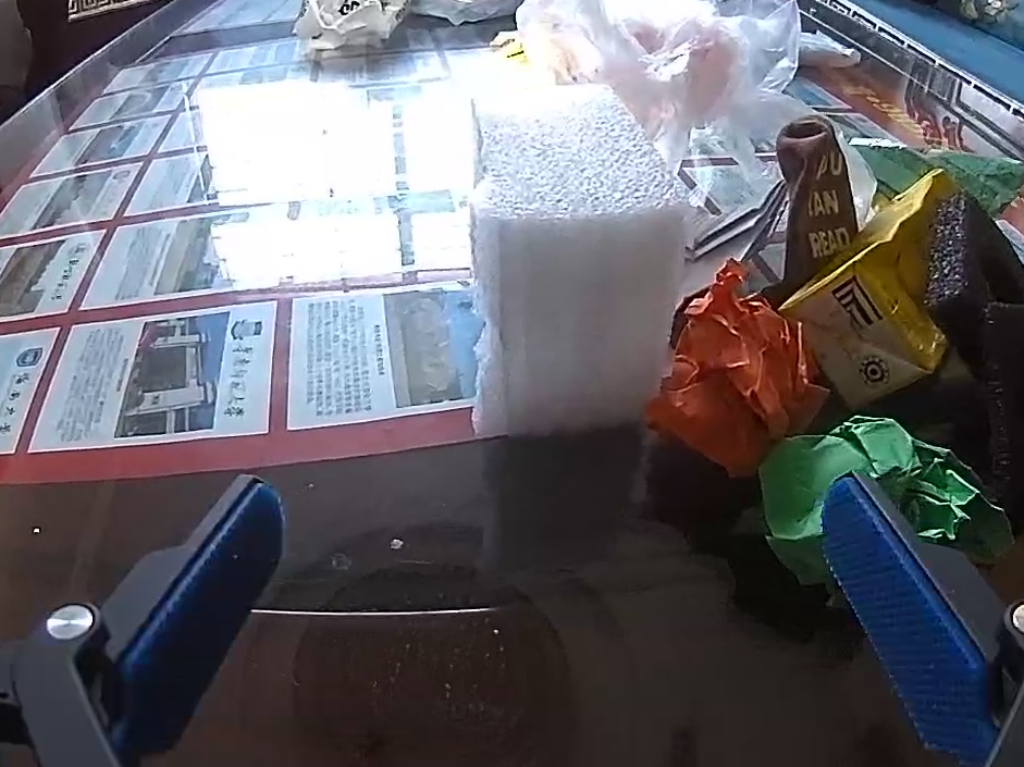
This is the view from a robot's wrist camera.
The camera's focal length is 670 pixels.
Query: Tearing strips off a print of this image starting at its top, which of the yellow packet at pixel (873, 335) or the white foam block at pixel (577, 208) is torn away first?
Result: The white foam block
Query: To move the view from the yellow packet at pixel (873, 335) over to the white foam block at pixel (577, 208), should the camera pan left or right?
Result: Left
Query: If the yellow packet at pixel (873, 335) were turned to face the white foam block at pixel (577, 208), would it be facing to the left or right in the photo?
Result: Left
